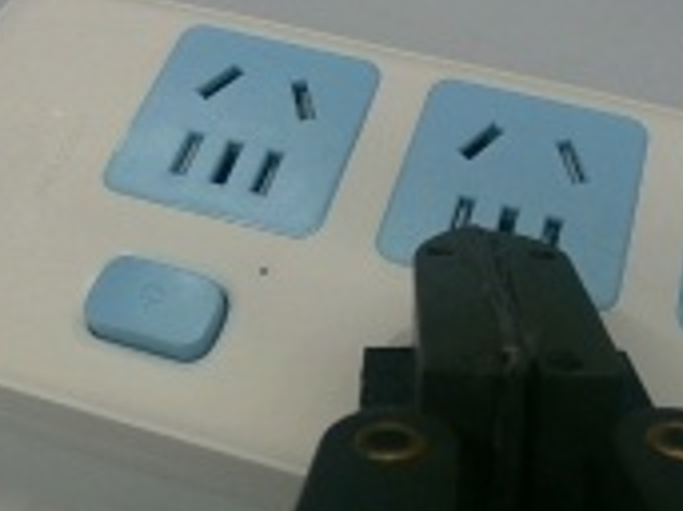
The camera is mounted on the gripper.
The strip at (333,333) is more remote from the camera than the point at (621,473) by 0.048 meters.
